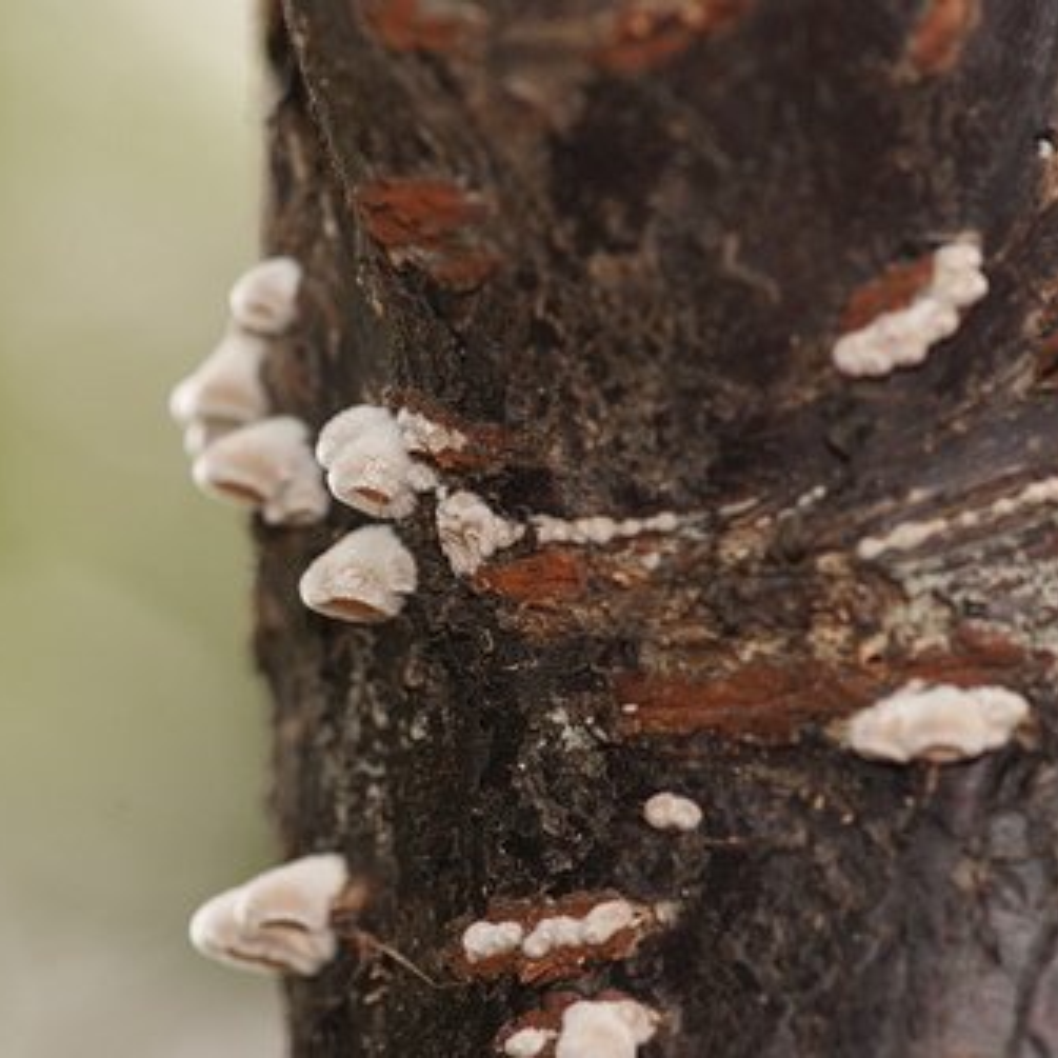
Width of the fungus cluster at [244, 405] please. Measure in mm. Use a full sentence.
From the image, the width of the fungus cluster at [244, 405] is estimated at 9 millimetres.
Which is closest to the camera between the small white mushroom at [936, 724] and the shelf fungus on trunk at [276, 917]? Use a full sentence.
Of the shelf fungus on trunk at [276, 917] and the small white mushroom at [936, 724], the one nearer the lens is the small white mushroom.
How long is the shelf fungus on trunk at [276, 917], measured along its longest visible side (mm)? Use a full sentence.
In real life, the shelf fungus on trunk at [276, 917] is about 10 millimetres long.
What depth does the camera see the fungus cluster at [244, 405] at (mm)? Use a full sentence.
In this image, the depth of the fungus cluster at [244, 405] is roughly 211 millimetres.
